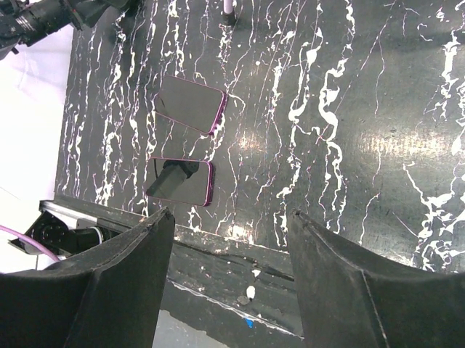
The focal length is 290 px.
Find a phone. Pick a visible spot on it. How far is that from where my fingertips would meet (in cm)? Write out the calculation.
Where the fingertips would meet: at (230, 214), depth ≈ 14.9 cm
Phone: at (192, 104), depth ≈ 47.6 cm
Forward = object depth − fingertip depth = 47.6 − 14.9 = 32.7 cm
Right of the fingertips ≈ -6.5 cm
Down from the fingertips ≈ -14.0 cm
Total distance = √(forward² + right² + down²) = √(32.7² + (-6.5)² + (-14.0)²) = 36.2 cm
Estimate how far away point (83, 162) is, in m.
0.675
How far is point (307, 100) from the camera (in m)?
0.360
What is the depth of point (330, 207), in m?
0.335
